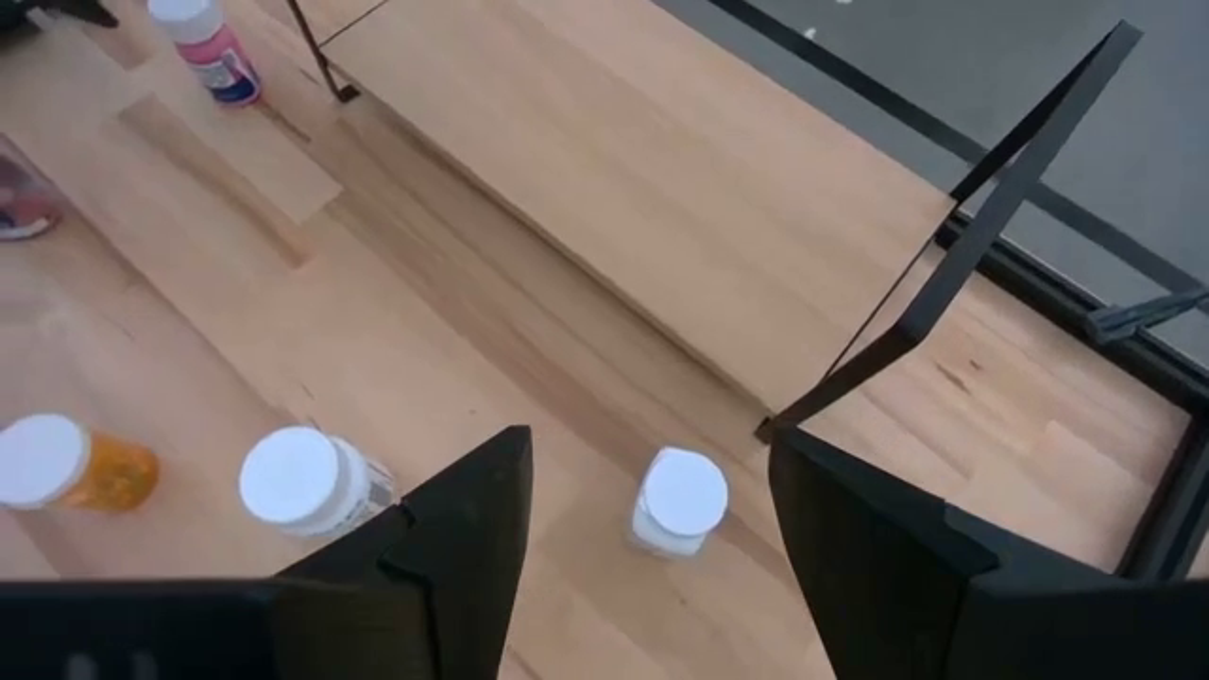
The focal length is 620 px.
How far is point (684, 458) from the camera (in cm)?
29.2
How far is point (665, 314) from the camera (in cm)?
36.3
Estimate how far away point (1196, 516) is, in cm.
35.9
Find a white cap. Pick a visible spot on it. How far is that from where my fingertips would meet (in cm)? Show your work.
Where the fingertips would meet: at (658, 448), depth: about 10.9 cm
White cap: at (44, 441), depth: about 30.2 cm
Ahead = object depth - fingertip depth = 30.2 - 10.9 = 19.3 cm
Right of the fingertips: about -28.6 cm
Down from the fingertips: about 3.0 cm
Straight-line distance = sqrt(ahead^2 + right^2 + down^2) = sqrt(19.3^2 + (-28.6)^2 + 3.0^2) = 34.6 cm
